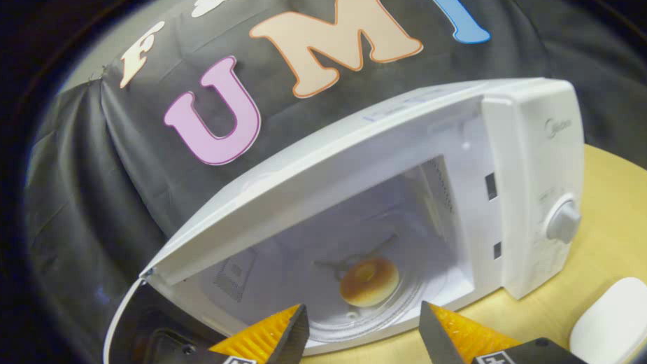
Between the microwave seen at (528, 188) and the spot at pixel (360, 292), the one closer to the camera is the microwave seen at (528, 188).
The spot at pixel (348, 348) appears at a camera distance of 22.1 centimetres.
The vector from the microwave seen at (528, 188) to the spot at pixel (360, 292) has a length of 23.2 centimetres.
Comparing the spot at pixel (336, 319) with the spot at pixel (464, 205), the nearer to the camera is the spot at pixel (464, 205).
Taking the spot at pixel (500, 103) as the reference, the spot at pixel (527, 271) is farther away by 3.0 centimetres.
